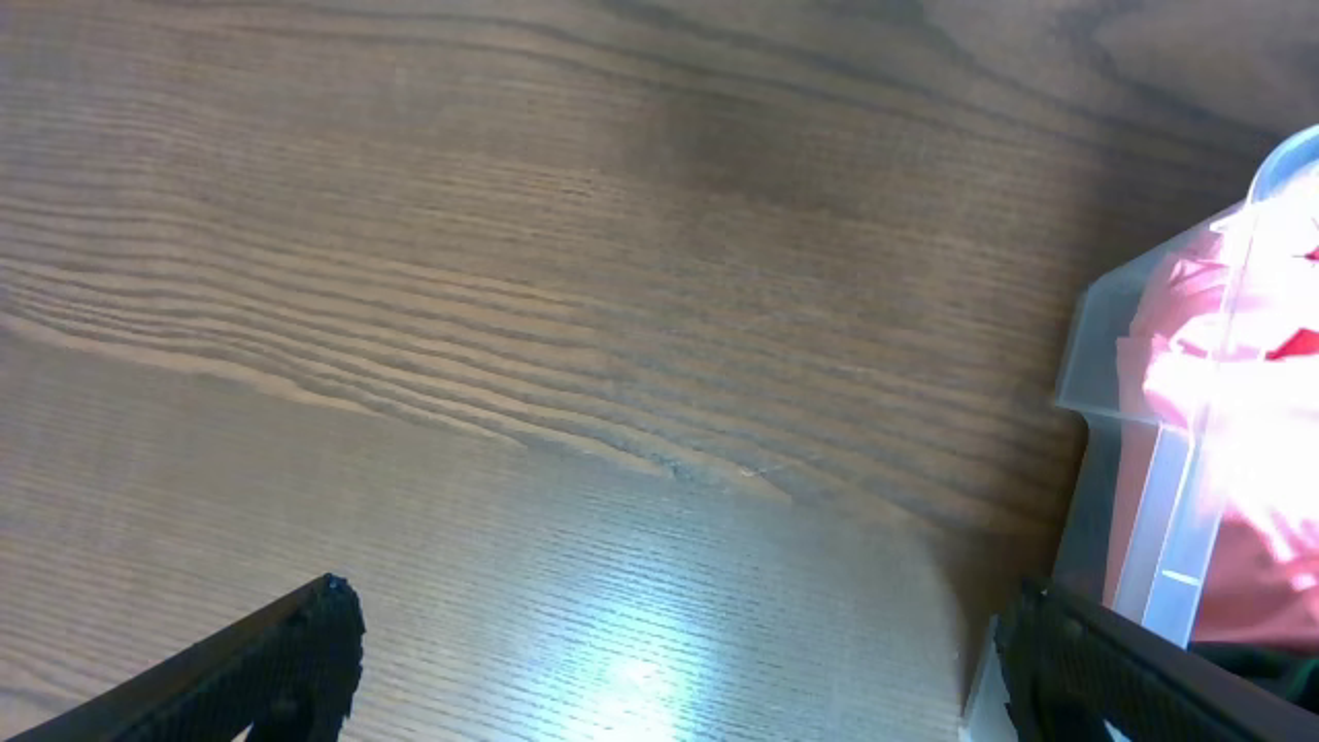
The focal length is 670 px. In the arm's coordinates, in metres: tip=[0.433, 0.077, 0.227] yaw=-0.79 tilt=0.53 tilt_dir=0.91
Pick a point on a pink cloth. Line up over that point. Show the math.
Pink cloth: at (1262, 425)
Spot straight below the gripper: (698, 472)
Offset right in the image ~ 0.187 m
Offset up in the image ~ 0.026 m
Image right, in the arm's axes = (cos(yaw), sin(yaw)) = (cos(-0.79), sin(-0.79)) = (0.704, -0.710)
Image up, in the arm's axes = (-sin(yaw), cos(yaw)) = (0.710, 0.704)
Move = offset right * image right + offset up * image up = 0.187 * (0.704, -0.710) + 0.026 * (0.710, 0.704) = (0.150, -0.114) m
Target = tip + move = (0.433, 0.077) + (0.150, -0.114) = (0.583, -0.037) m
Distance to move = sqrt(0.150**2 + (-0.114)**2) = 0.188 m
Lined up to begin with (within 0.02 m)? 0.188 >= 0.02, so no
